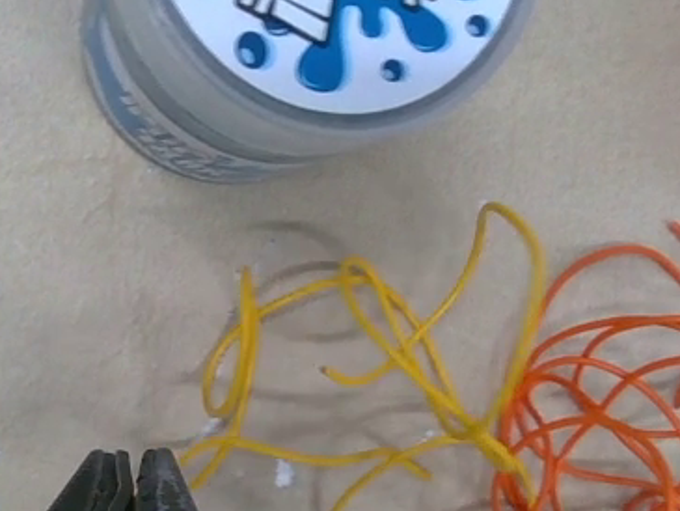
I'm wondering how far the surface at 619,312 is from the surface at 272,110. approx 5.5 inches
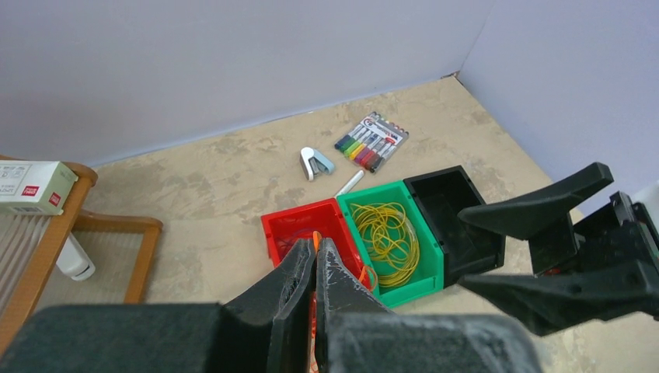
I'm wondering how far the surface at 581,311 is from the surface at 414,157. approx 19.2 inches
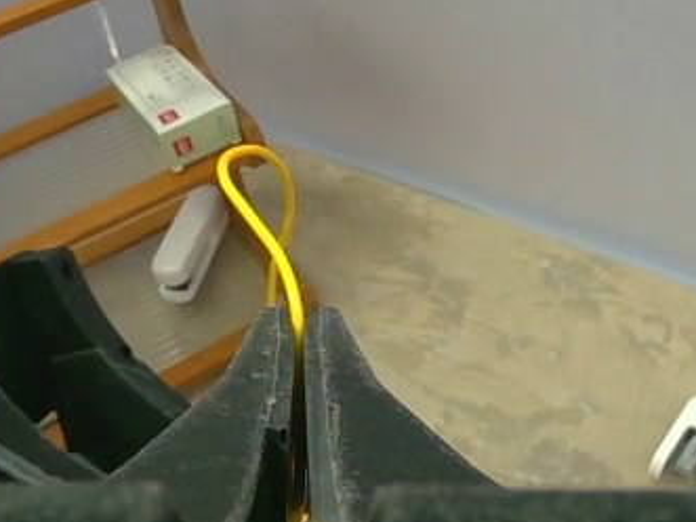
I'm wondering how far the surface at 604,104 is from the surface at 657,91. approx 1.6 inches
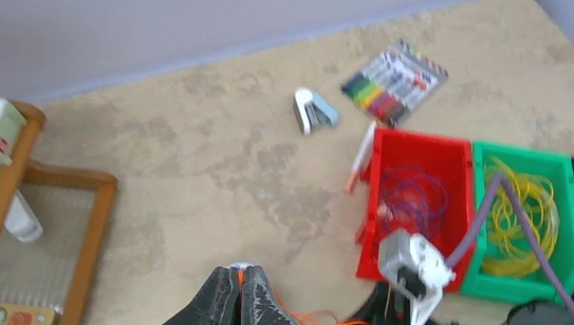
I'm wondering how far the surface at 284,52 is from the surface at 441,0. approx 11.3 inches
